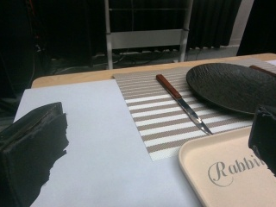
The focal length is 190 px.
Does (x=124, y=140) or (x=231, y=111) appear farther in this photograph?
(x=231, y=111)

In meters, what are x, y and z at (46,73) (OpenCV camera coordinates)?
(-0.803, -0.260, 1.639)

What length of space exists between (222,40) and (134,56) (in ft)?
4.12

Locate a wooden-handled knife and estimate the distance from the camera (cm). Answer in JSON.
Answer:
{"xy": [181, 103], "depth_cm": 34.7}

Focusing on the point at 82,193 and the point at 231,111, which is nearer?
the point at 82,193

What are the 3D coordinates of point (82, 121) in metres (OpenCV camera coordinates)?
(-0.092, 0.029, 0.309)

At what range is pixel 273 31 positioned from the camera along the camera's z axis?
1.31 metres

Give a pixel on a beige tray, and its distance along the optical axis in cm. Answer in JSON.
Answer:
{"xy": [233, 171], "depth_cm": 23.0}

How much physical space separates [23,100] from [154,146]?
266mm

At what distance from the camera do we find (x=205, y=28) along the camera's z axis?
233.5 centimetres

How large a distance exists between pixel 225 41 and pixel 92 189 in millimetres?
2802

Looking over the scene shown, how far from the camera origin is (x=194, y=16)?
2.21 meters

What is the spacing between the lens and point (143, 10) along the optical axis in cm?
189.1

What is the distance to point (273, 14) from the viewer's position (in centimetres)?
127.2

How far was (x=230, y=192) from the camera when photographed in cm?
20.8

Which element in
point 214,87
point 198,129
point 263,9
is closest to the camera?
point 198,129

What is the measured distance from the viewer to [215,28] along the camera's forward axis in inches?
93.98

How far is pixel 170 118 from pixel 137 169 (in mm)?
115

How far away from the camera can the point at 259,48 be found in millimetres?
1424
